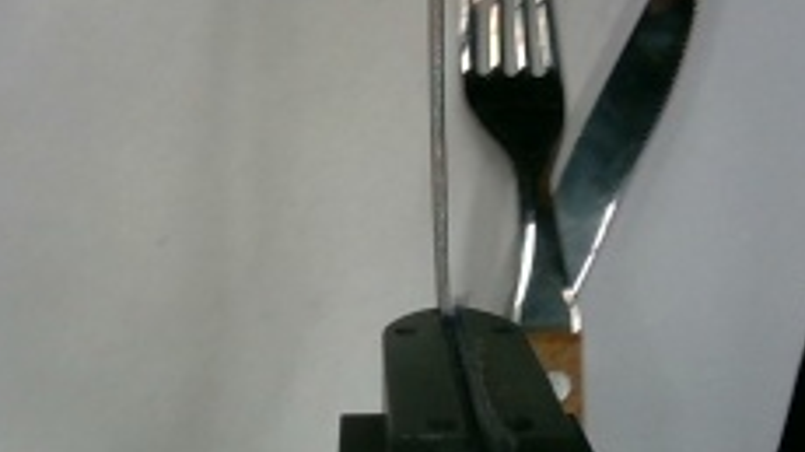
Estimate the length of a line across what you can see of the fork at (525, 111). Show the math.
Real span ≈ 1.9 cm
Edge pixels: (476, 115), (560, 109)
Apparent span = √((560 - 476)² + (115 - 109)²) = 84 px
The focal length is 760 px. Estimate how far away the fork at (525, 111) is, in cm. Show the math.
Depth = focal length × real span / apparent span = 760 × 1.9 / 84 = 17.2 cm
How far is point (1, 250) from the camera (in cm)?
16.1
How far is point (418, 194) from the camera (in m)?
0.171
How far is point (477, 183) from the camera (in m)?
0.172
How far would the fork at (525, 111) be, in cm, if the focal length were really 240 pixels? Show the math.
Depth = focal length × real span / apparent span = 240 × 1.9 / 84 = 5.4 cm
